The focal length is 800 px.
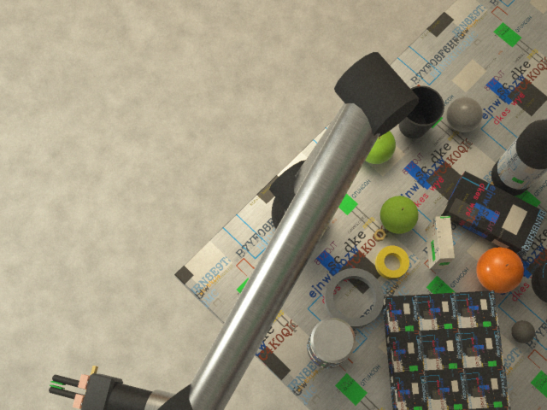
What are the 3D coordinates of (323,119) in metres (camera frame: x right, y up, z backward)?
(0.154, 0.265, -2.458)

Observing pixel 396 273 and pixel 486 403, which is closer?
pixel 486 403

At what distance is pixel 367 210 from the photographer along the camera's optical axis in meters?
1.480

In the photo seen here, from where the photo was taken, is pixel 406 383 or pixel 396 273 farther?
pixel 396 273

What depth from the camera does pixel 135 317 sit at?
227.4 cm

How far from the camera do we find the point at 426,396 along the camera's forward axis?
1.334 meters

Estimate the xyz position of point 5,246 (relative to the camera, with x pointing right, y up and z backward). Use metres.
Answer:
(-0.783, -0.121, -2.326)

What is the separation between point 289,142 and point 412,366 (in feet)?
3.927

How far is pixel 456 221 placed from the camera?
1463 millimetres

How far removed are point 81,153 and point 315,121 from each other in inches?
28.36

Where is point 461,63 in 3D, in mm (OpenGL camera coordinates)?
(372, 279, -1569)

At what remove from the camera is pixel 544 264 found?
1.399 meters

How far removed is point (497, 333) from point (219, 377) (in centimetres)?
50.7

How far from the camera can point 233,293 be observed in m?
1.431

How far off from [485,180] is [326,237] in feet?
1.058

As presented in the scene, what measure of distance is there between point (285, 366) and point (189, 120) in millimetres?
1219

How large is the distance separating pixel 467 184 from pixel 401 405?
1.375 ft

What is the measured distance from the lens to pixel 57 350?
7.359 ft

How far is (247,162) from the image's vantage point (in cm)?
241.3

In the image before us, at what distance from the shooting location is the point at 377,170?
150.3 cm

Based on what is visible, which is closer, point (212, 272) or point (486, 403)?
point (486, 403)
